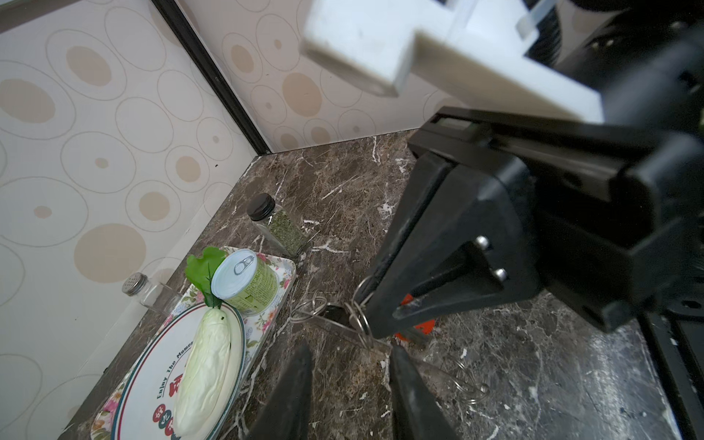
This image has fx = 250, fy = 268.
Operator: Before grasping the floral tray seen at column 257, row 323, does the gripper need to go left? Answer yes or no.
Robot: yes
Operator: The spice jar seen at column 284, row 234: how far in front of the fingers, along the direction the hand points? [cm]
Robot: 27.8
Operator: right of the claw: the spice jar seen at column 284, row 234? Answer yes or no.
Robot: no
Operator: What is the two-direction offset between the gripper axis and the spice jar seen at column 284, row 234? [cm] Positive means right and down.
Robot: -10.3, 10.9
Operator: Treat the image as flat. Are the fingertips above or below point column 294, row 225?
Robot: below
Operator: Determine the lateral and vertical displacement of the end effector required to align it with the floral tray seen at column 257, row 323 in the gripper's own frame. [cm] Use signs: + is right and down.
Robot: -13.5, 20.5
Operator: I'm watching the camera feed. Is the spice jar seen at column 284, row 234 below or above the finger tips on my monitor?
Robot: above
